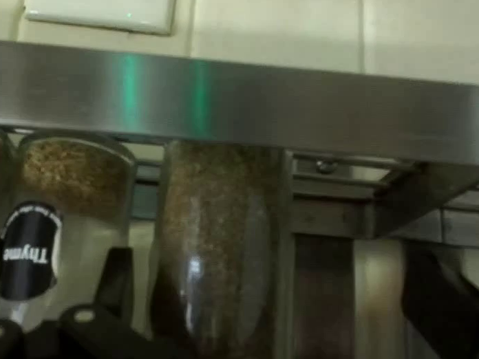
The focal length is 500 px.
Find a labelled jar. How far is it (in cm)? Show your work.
Location: (67, 223)
Edge pixels: (6, 220), (120, 246)
Apparent size = sqrt((120 - 6)**2 + (246 - 220)**2) = 117 px
Physical size ~ 3.8 cm
Depth = focal length * physical size / apparent size = 500 * 3.8 / 117 = 16.2 cm
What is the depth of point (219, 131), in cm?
13.5
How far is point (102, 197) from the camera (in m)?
0.164
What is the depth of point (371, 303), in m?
0.201
